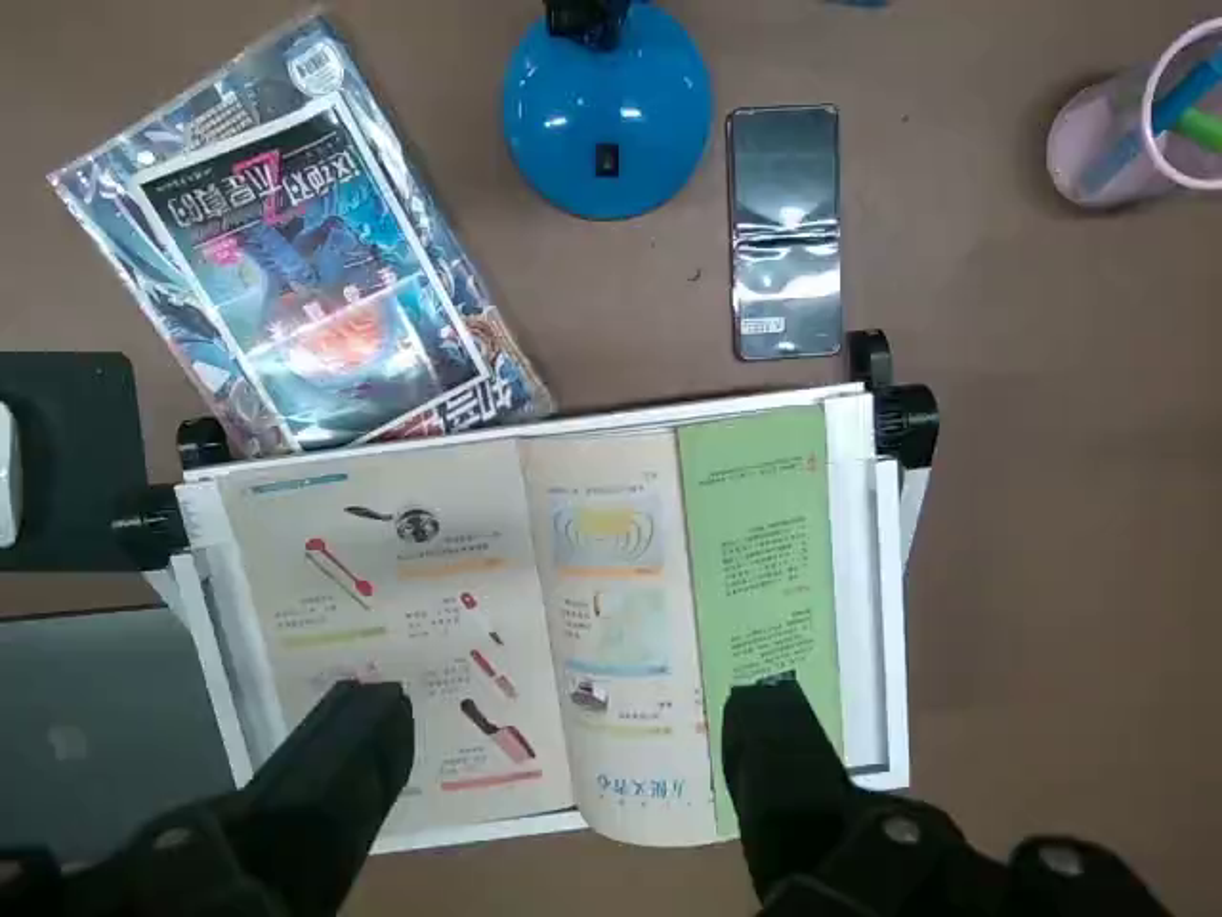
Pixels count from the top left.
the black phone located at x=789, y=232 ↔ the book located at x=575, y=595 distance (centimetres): 29
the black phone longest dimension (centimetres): 17
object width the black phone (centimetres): 8
